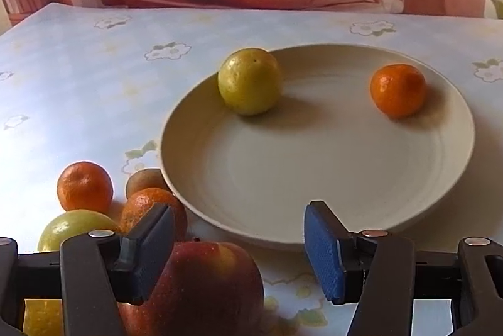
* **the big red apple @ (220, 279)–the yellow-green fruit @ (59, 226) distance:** 10.5cm.
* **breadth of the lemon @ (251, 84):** 4.5cm.
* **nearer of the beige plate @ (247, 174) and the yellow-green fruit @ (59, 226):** The yellow-green fruit.
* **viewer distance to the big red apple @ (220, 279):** 15.1cm.
